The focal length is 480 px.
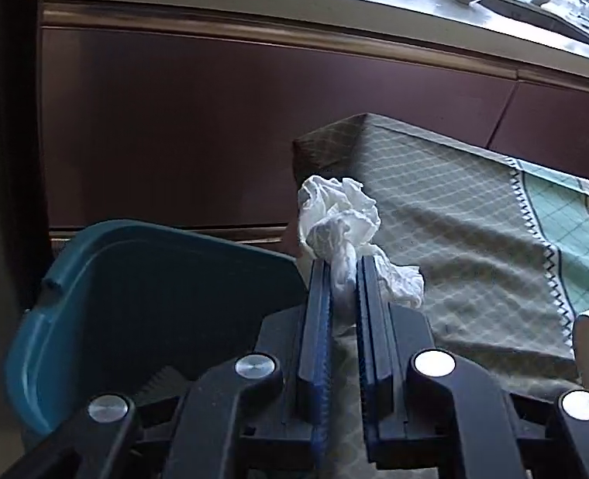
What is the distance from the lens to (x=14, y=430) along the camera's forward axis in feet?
2.488

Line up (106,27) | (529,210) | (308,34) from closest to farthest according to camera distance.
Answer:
(529,210) → (106,27) → (308,34)

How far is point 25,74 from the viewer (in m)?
0.484

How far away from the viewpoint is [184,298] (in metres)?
0.382

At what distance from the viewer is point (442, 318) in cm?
27.2

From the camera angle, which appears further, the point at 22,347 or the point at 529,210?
the point at 529,210

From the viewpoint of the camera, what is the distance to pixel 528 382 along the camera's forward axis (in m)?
0.250

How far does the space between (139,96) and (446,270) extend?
15.84 inches

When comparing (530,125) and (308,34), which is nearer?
(308,34)

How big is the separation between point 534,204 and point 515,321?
17.3cm

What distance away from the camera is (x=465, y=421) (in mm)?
68

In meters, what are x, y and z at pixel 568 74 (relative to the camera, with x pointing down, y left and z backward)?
(-0.297, -0.519, -0.757)

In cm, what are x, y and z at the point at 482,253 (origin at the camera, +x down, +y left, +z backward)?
(1.4, -13.9, -33.9)

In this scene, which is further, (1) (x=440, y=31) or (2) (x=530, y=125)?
(2) (x=530, y=125)

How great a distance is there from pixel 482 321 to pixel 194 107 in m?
0.423

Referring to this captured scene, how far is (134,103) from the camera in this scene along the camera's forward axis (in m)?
0.529

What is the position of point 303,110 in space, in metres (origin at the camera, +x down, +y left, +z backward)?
(-0.169, -0.011, -0.614)

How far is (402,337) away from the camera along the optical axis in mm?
96

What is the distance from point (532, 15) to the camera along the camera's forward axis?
118.0 centimetres

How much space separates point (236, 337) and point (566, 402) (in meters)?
0.356

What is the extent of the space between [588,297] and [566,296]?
0.027m

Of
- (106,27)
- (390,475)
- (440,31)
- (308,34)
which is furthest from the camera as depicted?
(440,31)

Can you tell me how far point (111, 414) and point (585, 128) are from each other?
3.549 ft
